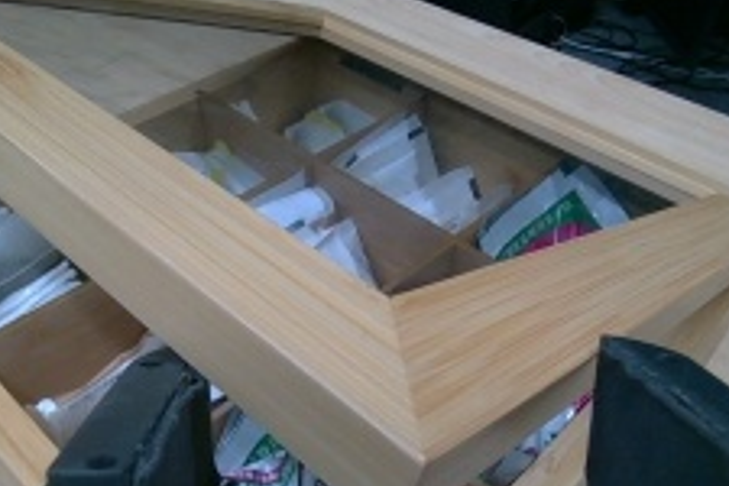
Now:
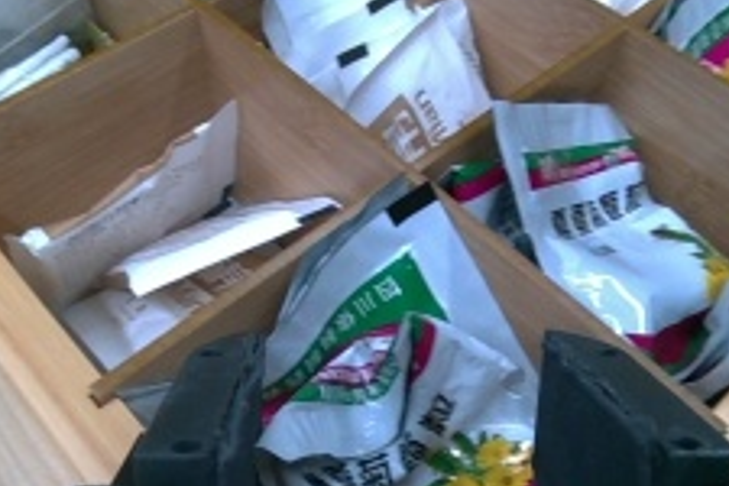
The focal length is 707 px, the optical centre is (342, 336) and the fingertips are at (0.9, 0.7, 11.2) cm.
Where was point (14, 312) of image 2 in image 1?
[38, 455]
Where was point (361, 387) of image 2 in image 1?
[269, 485]
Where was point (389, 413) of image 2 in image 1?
out of view
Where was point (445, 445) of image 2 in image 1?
out of view
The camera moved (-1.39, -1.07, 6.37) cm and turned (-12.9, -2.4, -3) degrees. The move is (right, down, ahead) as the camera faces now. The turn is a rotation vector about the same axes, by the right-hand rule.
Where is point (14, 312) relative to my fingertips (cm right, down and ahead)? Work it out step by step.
Same point in image 1: (38, 455)
Lens distortion: small
With the camera's turn undone = (38, 455) rotated by (12.9, 2.4, 3) degrees = (74, 279)
Parallax in x = 74 - 14 = 60 px
Pixels from centre = 74 - 342 = -268 px
Depth = (focal length × move right - pixels from centre × move ahead) / parallax = (707 × (-1.39) - (-268) × 6.37) / 60 = (-982.73 - (-1707.16)) / 60 = 724.43 / 60 = 12.1 cm
Right of the camera = (x - centre x) × depth / focal length = (14 - 342) × 12.1 / 707 = -5.6 cm
Down from the camera = (y - centre y) × depth / focal length = (312 - 336) × 12.1 / 707 = -0.4 cm
From the fingertips = (right, down, depth) - fingertips = (-5.6, -0.4, 12.1) - (0.9, 0.7, 11.2) = (-6.5, -1.1, 0.9) cm
Between the fingers? no
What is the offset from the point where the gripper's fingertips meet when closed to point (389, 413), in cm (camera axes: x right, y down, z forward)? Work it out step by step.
Same point in image 1: out of view, so can't triangulate
Estimated depth ≈ 12.1 cm
Right of the camera = (x - centre x) × depth / focal length = (389 - 342) × 12.1 / 707 = 0.8 cm
Down from the camera = (y - centre y) × depth / focal length = (413 - 336) × 12.1 / 707 = 1.3 cm
From the fingertips = (right, down, depth) - fingertips = (0.8, 1.3, 12.1) - (0.9, 0.7, 11.2) = (-0.1, 0.6, 0.9) cm
Between the fingers? maybe
